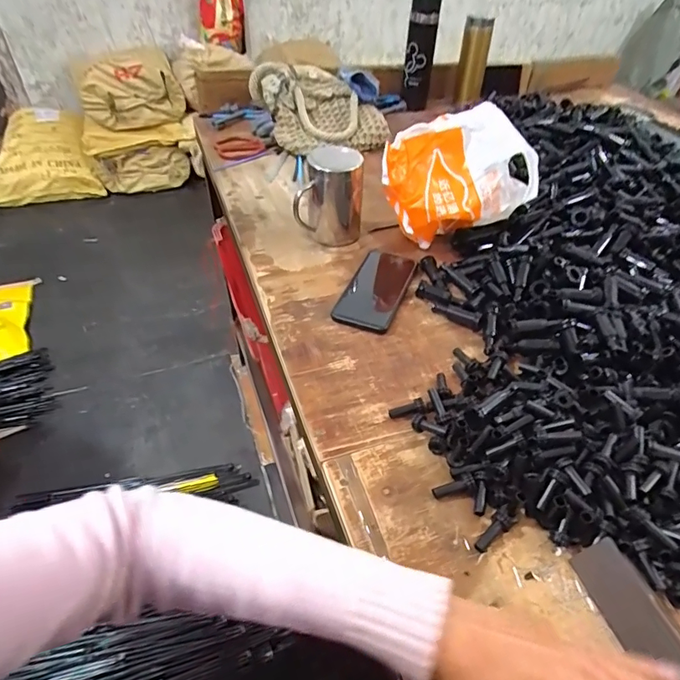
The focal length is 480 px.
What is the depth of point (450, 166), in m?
0.619
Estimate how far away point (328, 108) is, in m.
0.895
